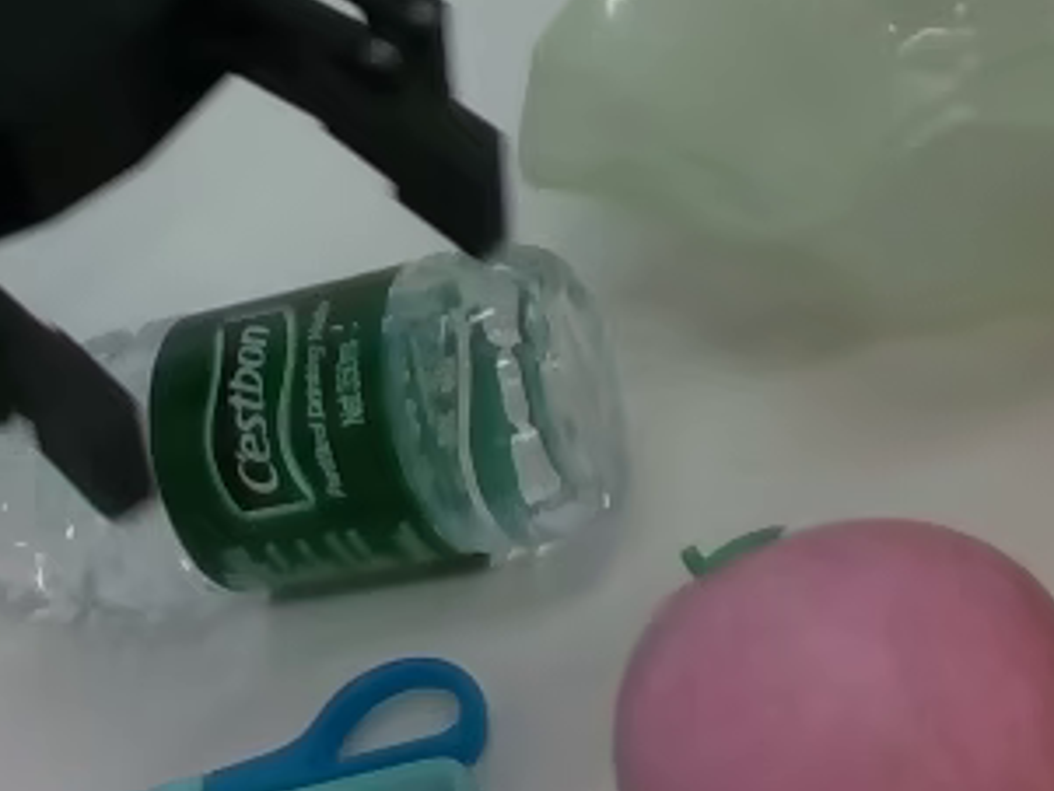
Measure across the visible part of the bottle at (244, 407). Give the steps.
Actual size ≈ 5.7 cm
Edge pixels: (228, 310), (276, 589)
Size in the image = √((276 - 228)² + (589 - 310)²) = 283 px
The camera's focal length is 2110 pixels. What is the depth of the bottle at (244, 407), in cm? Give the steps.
Distance from the camera = focal length · actual size / size in the image = 2110 · 5.7 / 283 = 42.5 cm
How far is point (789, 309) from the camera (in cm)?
46.8
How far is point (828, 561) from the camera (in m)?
0.290
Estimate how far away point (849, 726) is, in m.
0.272
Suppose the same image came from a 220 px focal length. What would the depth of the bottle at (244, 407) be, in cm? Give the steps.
Distance from the camera = focal length · actual size / size in the image = 220 · 5.7 / 283 = 4.4 cm
